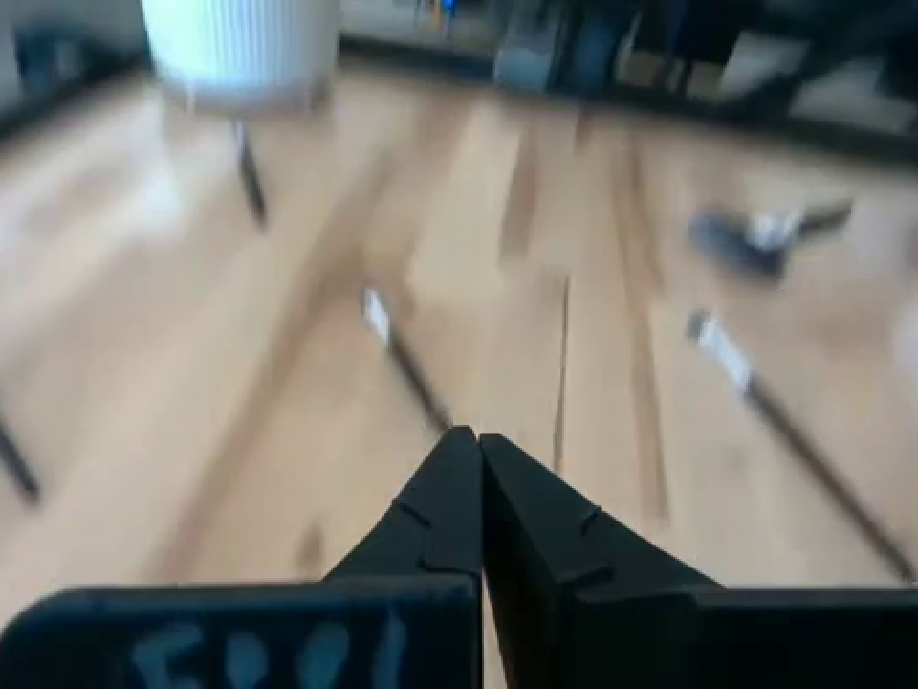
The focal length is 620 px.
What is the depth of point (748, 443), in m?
0.274
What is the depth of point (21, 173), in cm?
36.8
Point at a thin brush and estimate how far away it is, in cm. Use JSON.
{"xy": [377, 318], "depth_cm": 30.7}
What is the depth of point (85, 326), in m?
0.279
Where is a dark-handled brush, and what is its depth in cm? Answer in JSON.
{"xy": [704, 332], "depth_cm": 33.0}
